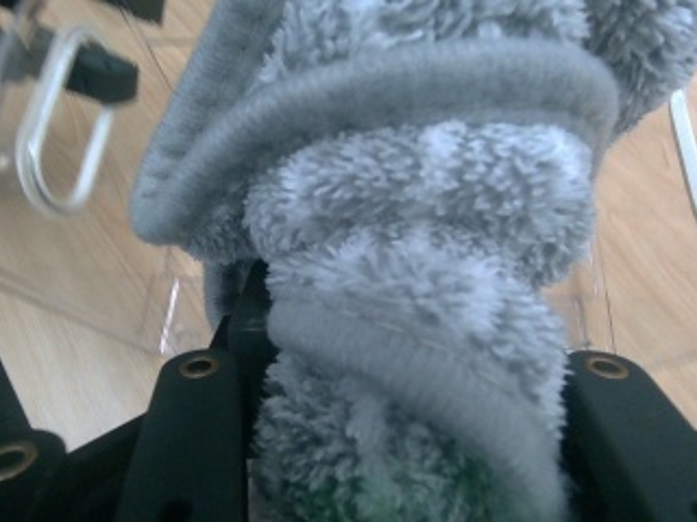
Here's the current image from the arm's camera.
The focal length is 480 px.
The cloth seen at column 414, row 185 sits 65 mm from the camera.
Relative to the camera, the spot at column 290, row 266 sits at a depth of 70 mm.
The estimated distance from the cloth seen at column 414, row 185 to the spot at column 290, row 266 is 21 mm.
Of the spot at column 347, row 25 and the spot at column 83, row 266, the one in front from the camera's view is the spot at column 347, row 25.
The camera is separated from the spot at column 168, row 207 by 80 mm.
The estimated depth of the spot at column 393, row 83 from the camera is 65 mm.
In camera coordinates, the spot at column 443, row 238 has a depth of 66 mm.
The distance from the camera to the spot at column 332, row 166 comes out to 68 mm.
